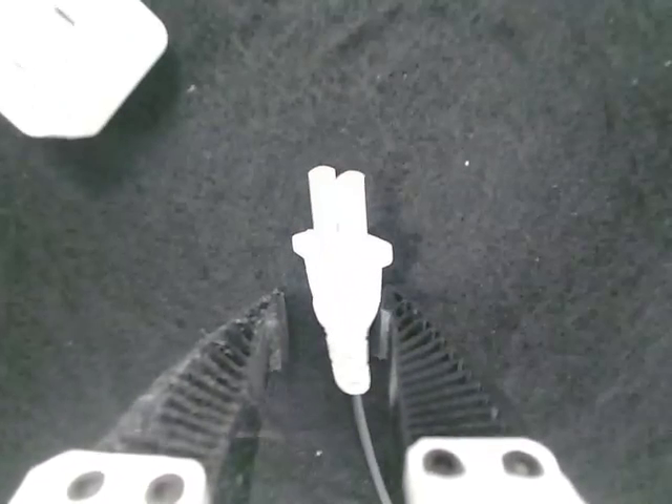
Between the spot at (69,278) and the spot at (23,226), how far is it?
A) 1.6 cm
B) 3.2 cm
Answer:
A
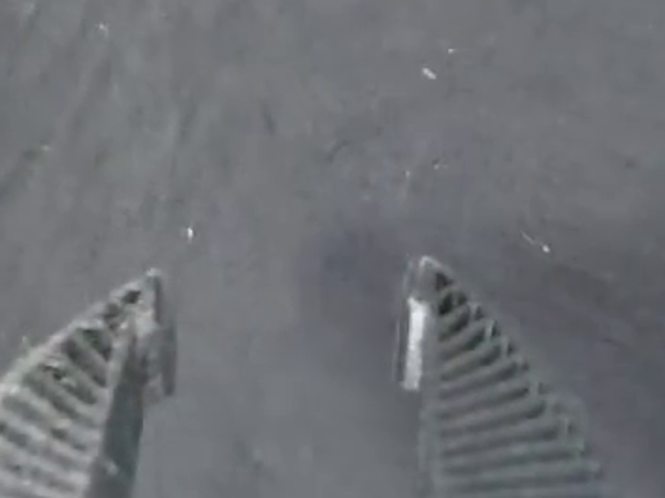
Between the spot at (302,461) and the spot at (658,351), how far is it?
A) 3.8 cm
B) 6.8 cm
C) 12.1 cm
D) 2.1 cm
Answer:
B
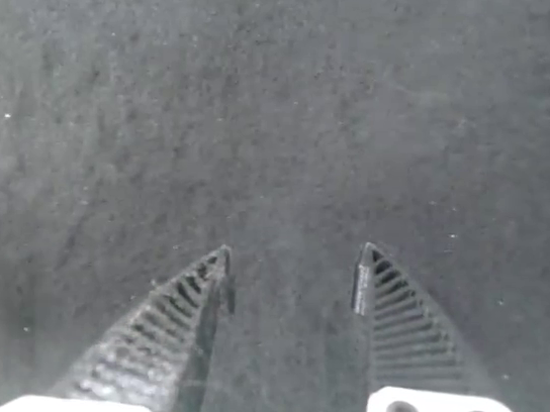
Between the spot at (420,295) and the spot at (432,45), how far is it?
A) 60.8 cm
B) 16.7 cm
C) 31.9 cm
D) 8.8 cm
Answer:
D
